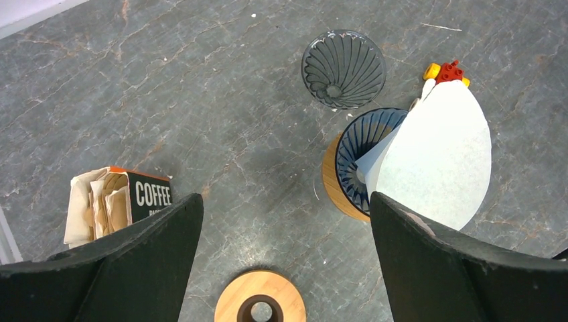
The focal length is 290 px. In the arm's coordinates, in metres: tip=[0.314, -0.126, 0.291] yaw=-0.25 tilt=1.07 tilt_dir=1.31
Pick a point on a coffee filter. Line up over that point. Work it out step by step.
Coffee filter: pixel (439, 161)
Spot straight below the gripper: (285, 210)
Offset right in the image ≈ 0.102 m
Offset up in the image ≈ 0.025 m
Image right, in the arm's axes = (cos(yaw), sin(yaw)) = (cos(-0.25), sin(-0.25)) = (0.969, -0.247)
Image up, in the arm's axes = (-sin(yaw), cos(yaw)) = (0.247, 0.969)
Move = offset right · image right + offset up · image up = 0.102 · (0.969, -0.247) + 0.025 · (0.247, 0.969) = (0.105, -0.001) m
New position = tip + move = (0.314, -0.126) + (0.105, -0.001) = (0.419, -0.127) m
Distance to move = √(0.105² + (-0.001)²) = 0.105 m
Lined up to begin with (within 0.02 m)? 0.105 ≥ 0.02, so no
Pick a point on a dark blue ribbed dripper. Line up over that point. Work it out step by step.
Dark blue ribbed dripper: pixel (349, 145)
Spot straight below the gripper: (285, 210)
Offset right in the image ≈ 0.053 m
Offset up in the image ≈ 0.047 m
Image right, in the arm's axes = (cos(yaw), sin(yaw)) = (cos(-0.25), sin(-0.25)) = (0.969, -0.247)
Image up, in the arm's axes = (-sin(yaw), cos(yaw)) = (0.247, 0.969)
Move = offset right · image right + offset up · image up = 0.053 · (0.969, -0.247) + 0.047 · (0.247, 0.969) = (0.063, 0.032) m
New position = tip + move = (0.314, -0.126) + (0.063, 0.032) = (0.377, -0.094) m
Distance to move = √(0.063² + 0.032²) = 0.071 m
Lined up to begin with (within 0.02 m)? 0.071 ≥ 0.02, so no
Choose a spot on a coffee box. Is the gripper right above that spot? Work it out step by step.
Coffee box: pixel (120, 201)
Spot straight below the gripper: (285, 210)
Offset right in the image ≈ -0.174 m
Offset up in the image ≈ 0.008 m
Image right, in the arm's axes = (cos(yaw), sin(yaw)) = (cos(-0.25), sin(-0.25)) = (0.969, -0.247)
Image up, in the arm's axes = (-sin(yaw), cos(yaw)) = (0.247, 0.969)
Move = offset right · image right + offset up · image up = -0.174 · (0.969, -0.247) + 0.008 · (0.247, 0.969) = (-0.167, 0.051) m
New position = tip + move = (0.314, -0.126) + (-0.167, 0.051) = (0.147, -0.075) m
Distance to move = √((-0.167)² + 0.051²) = 0.175 m
Lined up (within 0.02 m)? 0.175 ≥ 0.02, so no
